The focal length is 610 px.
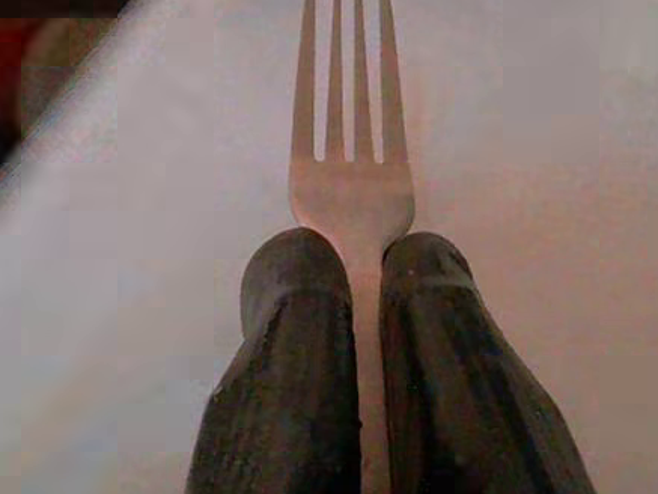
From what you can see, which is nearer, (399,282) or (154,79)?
(399,282)

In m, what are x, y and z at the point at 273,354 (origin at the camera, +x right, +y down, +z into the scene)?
(-0.006, 0.012, 0.068)

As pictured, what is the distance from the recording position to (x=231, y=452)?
0.198 feet

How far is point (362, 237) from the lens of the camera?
11.1 centimetres

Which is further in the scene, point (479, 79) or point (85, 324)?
point (479, 79)

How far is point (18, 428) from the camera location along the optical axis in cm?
10.2

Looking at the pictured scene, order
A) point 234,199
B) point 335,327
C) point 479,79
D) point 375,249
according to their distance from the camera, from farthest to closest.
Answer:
1. point 479,79
2. point 234,199
3. point 375,249
4. point 335,327

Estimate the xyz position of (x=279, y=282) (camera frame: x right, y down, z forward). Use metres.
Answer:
(-0.007, 0.005, 0.083)

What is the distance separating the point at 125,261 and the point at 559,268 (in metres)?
0.087

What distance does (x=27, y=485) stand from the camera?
0.311 ft

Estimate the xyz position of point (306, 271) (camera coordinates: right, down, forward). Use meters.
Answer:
(-0.003, 0.003, 0.083)

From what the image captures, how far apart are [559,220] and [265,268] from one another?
6.3 centimetres

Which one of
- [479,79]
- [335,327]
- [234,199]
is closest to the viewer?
[335,327]

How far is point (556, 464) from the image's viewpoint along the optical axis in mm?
62

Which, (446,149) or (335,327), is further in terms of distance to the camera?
(446,149)

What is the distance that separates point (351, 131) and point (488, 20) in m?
0.074

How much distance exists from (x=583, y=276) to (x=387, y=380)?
52 mm

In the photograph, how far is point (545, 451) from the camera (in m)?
0.063

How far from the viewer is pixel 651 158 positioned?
13.5cm

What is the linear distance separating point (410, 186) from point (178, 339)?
0.054 meters

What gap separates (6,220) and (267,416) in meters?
0.111

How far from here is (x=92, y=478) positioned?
9.4 cm

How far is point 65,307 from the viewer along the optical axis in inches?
4.75
